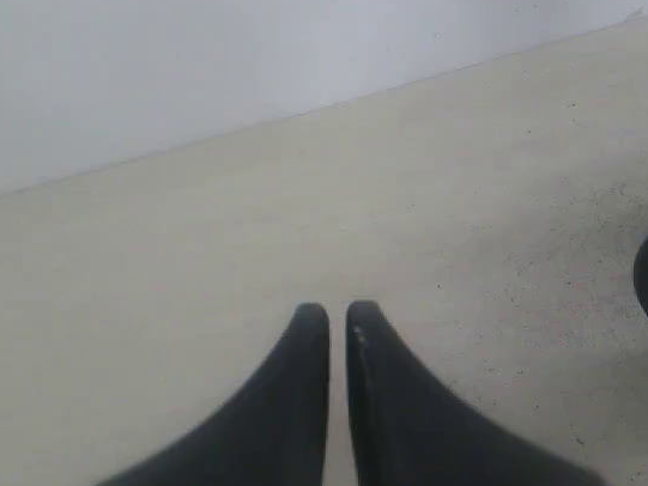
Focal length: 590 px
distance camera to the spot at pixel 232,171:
20.7 inches
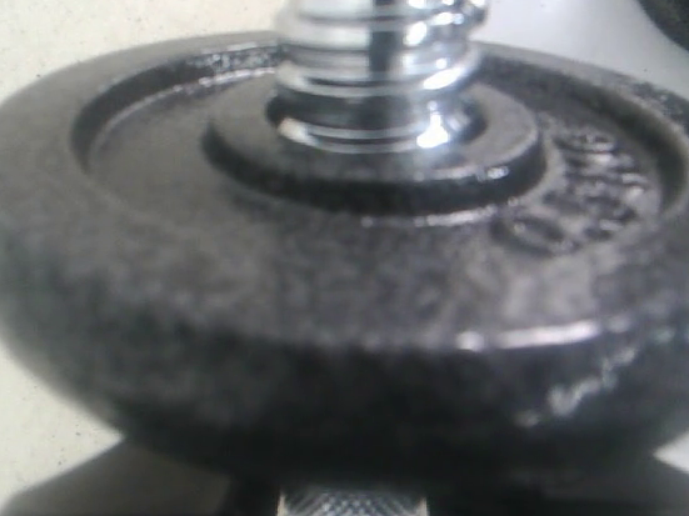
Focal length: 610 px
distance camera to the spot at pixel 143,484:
2.6 inches
